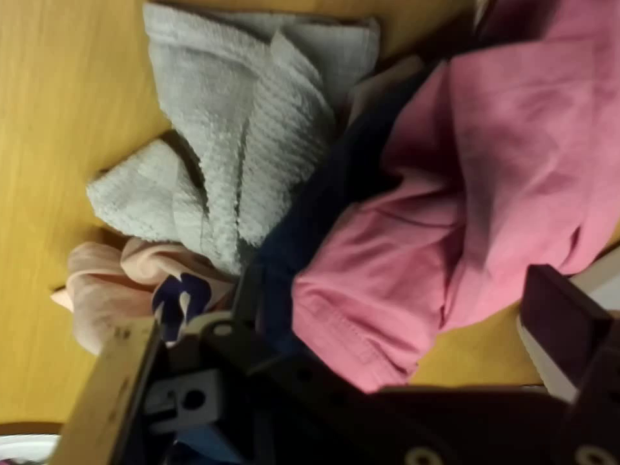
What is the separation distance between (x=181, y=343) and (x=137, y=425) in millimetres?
29

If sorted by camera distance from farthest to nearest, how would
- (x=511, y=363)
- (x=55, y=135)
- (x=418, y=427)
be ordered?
(x=511, y=363), (x=55, y=135), (x=418, y=427)

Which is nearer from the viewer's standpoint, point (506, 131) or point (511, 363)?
point (506, 131)

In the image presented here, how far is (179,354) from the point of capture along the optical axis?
112 mm

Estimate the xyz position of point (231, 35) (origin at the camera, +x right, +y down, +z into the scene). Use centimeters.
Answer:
(-3.7, -9.4, 22.7)

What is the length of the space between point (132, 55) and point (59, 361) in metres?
0.263

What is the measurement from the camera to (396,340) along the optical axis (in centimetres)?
20.9

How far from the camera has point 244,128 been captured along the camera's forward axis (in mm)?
244

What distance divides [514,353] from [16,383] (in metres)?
0.436

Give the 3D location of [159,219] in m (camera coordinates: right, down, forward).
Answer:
(-0.088, -0.007, 0.280)

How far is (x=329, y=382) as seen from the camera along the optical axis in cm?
8.7

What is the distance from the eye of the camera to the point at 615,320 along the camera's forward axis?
0.121 m

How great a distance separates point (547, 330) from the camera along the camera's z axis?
0.143m

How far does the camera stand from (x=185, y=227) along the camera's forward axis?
0.913 ft

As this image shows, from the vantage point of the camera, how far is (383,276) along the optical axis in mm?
202

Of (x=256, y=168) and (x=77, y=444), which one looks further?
(x=256, y=168)

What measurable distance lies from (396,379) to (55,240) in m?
0.229

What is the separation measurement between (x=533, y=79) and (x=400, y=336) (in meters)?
0.119

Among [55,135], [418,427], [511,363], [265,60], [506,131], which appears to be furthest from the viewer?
[511,363]

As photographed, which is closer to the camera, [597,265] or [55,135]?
[55,135]

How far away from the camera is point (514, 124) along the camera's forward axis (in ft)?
0.623

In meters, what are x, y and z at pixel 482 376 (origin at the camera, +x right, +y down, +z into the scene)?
(0.170, 0.142, 0.465)

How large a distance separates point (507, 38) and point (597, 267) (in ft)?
0.685
